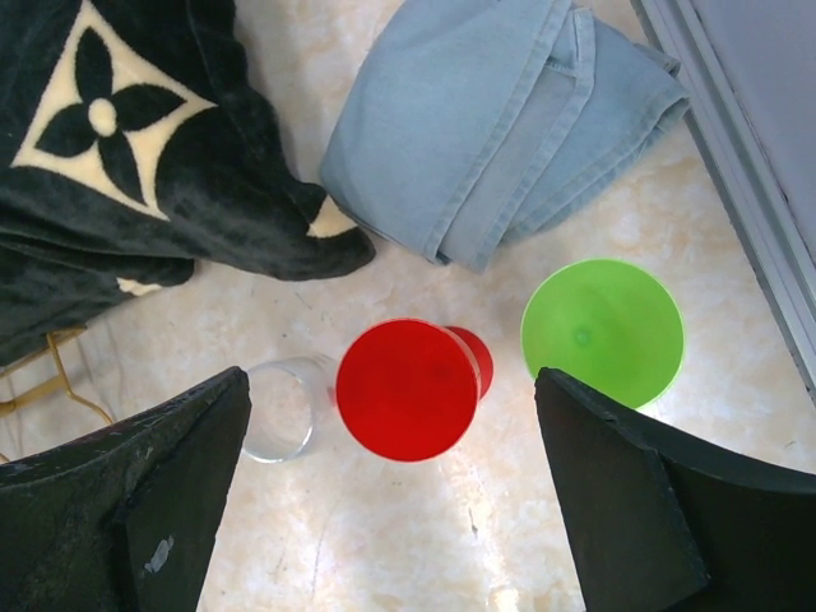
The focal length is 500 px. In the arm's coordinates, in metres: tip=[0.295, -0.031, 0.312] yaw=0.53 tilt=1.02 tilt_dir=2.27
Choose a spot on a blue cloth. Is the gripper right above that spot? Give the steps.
Blue cloth: at (494, 114)
Where the gripper would land: (461, 375)
Error right in the image ≈ 0.012 m
Error up in the image ≈ 0.213 m
Image right, in the arm's axes = (cos(yaw), sin(yaw)) = (cos(0.53), sin(0.53)) = (0.863, 0.506)
Image up, in the arm's axes = (-sin(yaw), cos(yaw)) = (-0.506, 0.863)
Move = error right × image right + error up × image up = 0.012 × (0.863, 0.506) + 0.213 × (-0.506, 0.863) = (-0.097, 0.190) m
Target = tip + move = (0.295, -0.031) + (-0.097, 0.190) = (0.198, 0.159) m
Length of the move = √((-0.097)² + 0.190²) = 0.213 m
Lined up (within 0.02 m)? 0.213 ≥ 0.02, so no
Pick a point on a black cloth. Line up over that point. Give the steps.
Black cloth: at (143, 165)
Where the gripper would land: (461, 375)
Error right in the image ≈ -0.227 m
Error up in the image ≈ 0.148 m
Image right, in the arm's axes = (cos(yaw), sin(yaw)) = (cos(0.53), sin(0.53)) = (0.863, 0.506)
Image up, in the arm's axes = (-sin(yaw), cos(yaw)) = (-0.506, 0.863)
Move = error right × image right + error up × image up = -0.227 × (0.863, 0.506) + 0.148 × (-0.506, 0.863) = (-0.271, 0.013) m
Target = tip + move = (0.295, -0.031) + (-0.271, 0.013) = (0.024, -0.018) m
Length of the move = √((-0.271)² + 0.013²) = 0.271 m
Lined up already (within 0.02 m)? 0.271 ≥ 0.02, so no
